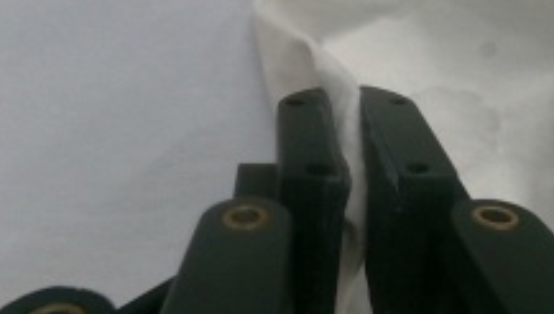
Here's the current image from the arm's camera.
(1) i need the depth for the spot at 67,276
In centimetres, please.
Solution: 10.0cm
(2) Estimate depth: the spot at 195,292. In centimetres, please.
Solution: 6.4cm
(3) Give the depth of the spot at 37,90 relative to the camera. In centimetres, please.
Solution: 11.3cm
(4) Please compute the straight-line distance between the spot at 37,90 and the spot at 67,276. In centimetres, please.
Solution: 3.9cm
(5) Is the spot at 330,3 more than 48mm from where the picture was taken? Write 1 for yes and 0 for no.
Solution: 1
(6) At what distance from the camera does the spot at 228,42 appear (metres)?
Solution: 0.119m
